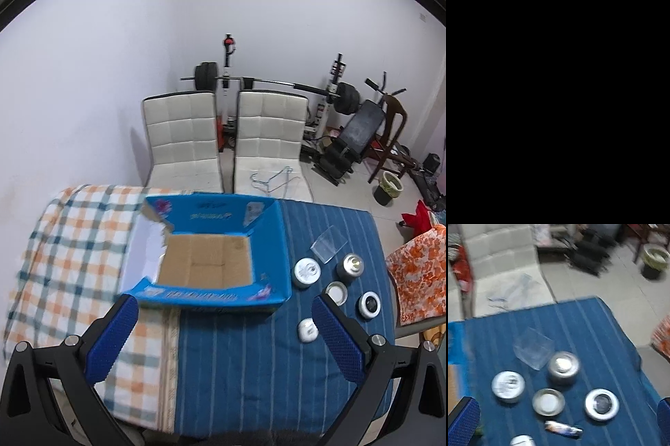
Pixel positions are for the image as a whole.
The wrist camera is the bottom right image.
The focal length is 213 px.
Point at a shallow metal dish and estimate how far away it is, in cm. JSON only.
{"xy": [548, 402], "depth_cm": 45.5}
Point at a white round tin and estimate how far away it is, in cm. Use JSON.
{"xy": [507, 385], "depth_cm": 45.7}
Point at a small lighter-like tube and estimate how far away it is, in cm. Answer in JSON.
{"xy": [563, 428], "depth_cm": 43.0}
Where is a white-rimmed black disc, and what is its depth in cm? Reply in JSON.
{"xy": [602, 404], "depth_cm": 45.1}
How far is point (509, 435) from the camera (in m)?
0.42
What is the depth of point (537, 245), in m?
1.82
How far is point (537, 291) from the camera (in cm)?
108.7
